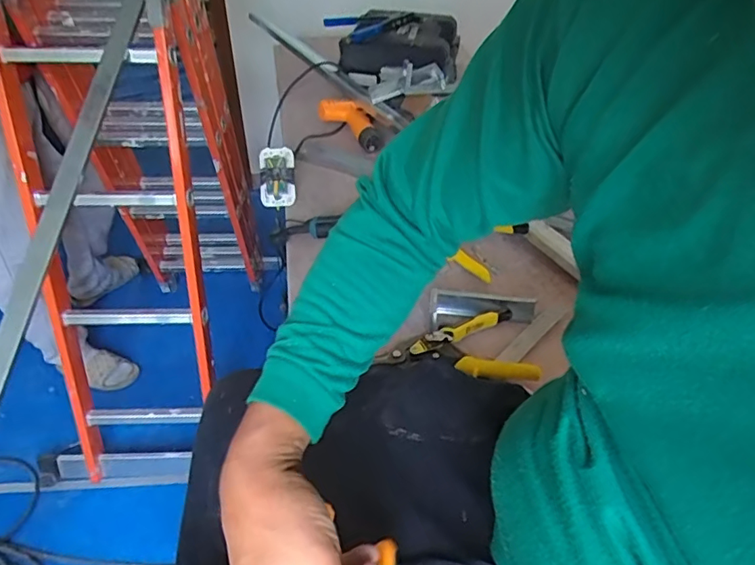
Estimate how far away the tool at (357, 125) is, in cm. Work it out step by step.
Opposite edges: (321, 100), (383, 145)
Actual size across the view ≈ 17.5 cm
Apparent size = sqrt((383 - 321)^2 + (145 - 100)^2) = 77 px
Focal length ≈ 530 px
Depth = focal length * actual size / apparent size = 530 * 17.5 / 77 = 120.5 cm
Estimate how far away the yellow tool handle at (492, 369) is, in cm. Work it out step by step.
Opposite edges: (455, 363), (541, 375)
Actual size across the view ≈ 11.8 cm
Apparent size = sqrt((541 - 455)^2 + (375 - 363)^2) = 87 px
Depth = focal length * actual size / apparent size = 530 * 11.8 / 87 = 71.9 cm
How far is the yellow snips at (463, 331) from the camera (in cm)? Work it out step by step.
Opposite edges: (408, 350), (511, 311)
Actual size across the view ≈ 15.8 cm
Apparent size = sqrt((511 - 408)^2 + (350 - 311)^2) = 110 px
Depth = focal length * actual size / apparent size = 530 * 15.8 / 110 = 76.1 cm
